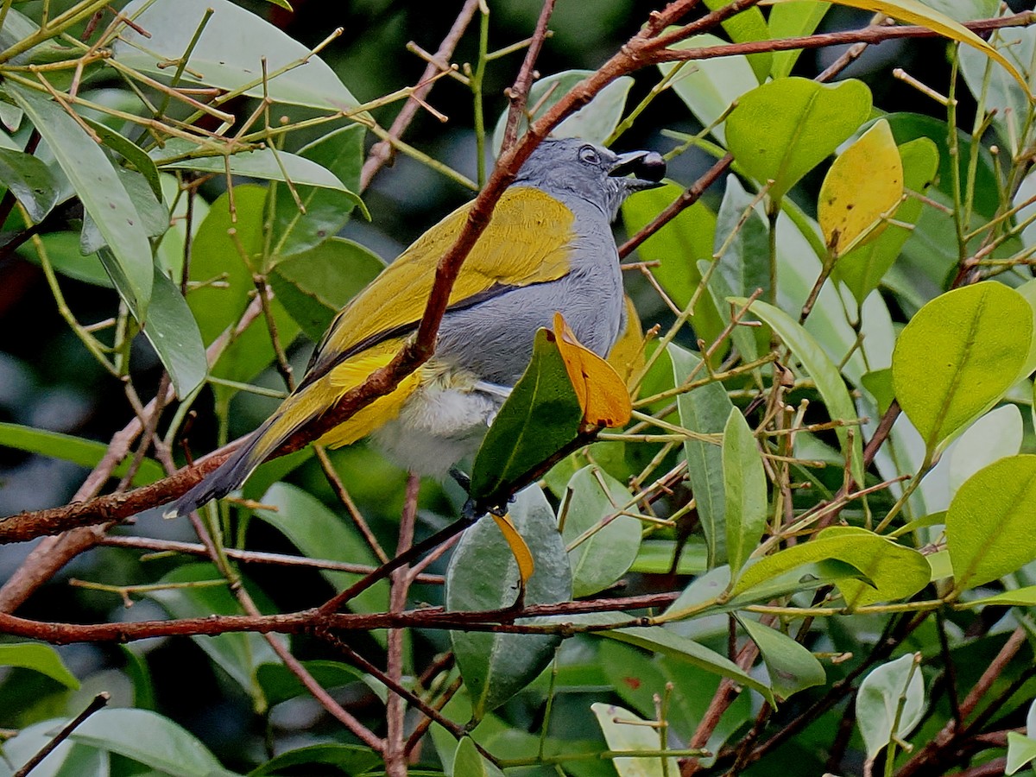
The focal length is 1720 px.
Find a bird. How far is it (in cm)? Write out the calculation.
Pixel: (477, 316)
Edges: (167, 514), (660, 159)
Size in pixels = sqrt((660 - 167)**2 + (514 - 159)**2) = 608 px
Real size ~ 17.8 cm
Depth = focal length * real size / size in pixels = 1720 * 17.8 / 608 = 50.4 cm
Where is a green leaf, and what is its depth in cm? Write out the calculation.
Pixel: (499, 590)
Edges: (481, 718), (527, 488)
Size in pixels = sqrt((527 - 481)**2 + (718 - 488)**2) = 235 px
Real size ~ 5.6 cm
Depth = focal length * real size / size in pixels = 1720 * 5.6 / 235 = 41.0 cm
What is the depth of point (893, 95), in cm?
66.3
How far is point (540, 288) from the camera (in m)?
0.52
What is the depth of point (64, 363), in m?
0.63
